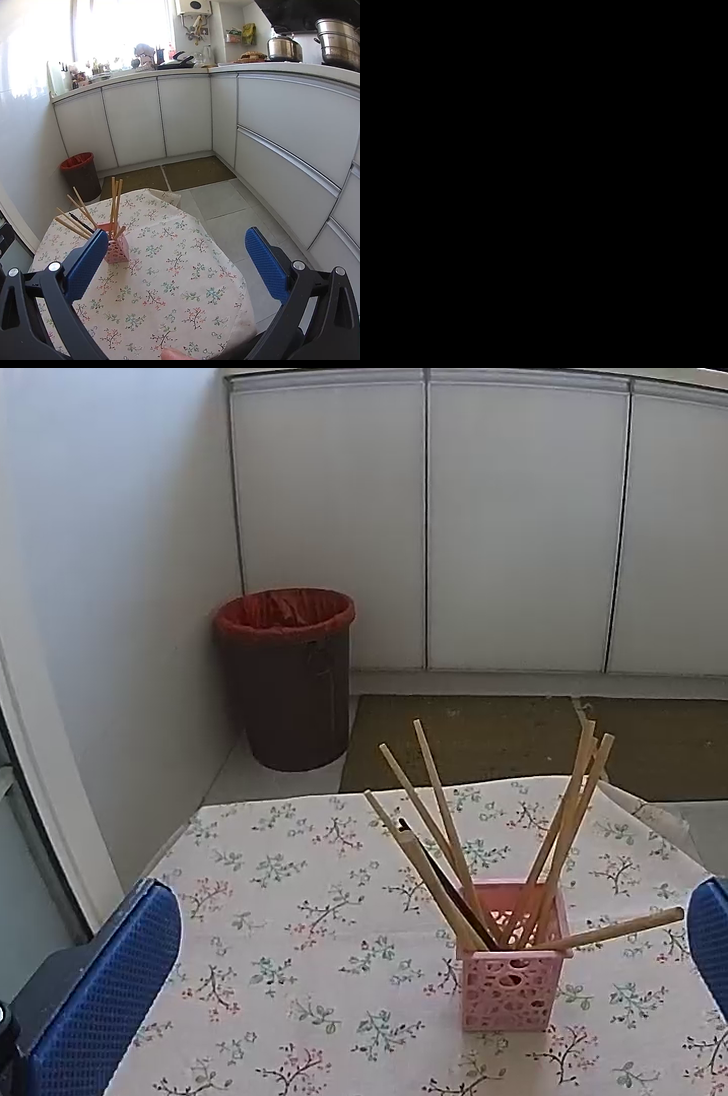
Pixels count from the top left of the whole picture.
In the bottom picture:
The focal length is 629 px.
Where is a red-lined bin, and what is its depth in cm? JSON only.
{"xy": [286, 680], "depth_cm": 110.3}
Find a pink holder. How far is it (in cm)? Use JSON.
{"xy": [507, 980], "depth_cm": 40.6}
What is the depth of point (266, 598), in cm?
123.8
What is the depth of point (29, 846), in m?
0.445
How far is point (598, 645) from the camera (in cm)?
137.1
